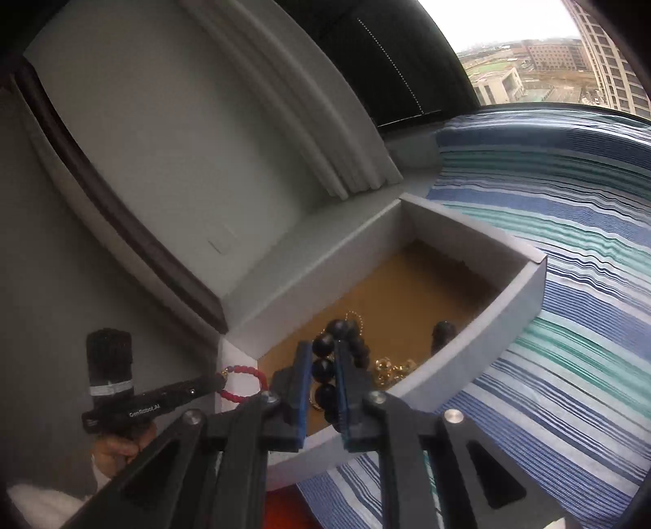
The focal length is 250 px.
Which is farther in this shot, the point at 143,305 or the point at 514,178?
the point at 143,305

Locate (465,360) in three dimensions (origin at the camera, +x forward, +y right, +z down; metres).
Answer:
(0.220, 0.150, 0.083)

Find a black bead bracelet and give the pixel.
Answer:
(326, 368)

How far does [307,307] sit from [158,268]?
2.043 feet

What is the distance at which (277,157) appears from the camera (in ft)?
2.95

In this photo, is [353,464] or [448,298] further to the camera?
[448,298]

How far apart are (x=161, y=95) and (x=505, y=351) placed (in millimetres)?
1221

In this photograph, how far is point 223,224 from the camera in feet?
2.96

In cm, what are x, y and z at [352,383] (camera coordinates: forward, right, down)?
(9.1, 1.2, 4.0)

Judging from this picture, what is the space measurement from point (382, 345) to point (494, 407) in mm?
206

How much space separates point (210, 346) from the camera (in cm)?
86.8

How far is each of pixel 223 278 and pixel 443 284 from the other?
84.2 centimetres

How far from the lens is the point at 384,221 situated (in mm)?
460

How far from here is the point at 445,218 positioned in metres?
0.34

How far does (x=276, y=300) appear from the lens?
48.2 centimetres

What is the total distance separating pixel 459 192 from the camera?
1.689 feet

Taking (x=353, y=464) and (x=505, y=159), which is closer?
(x=353, y=464)

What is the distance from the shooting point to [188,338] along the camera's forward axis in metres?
0.85
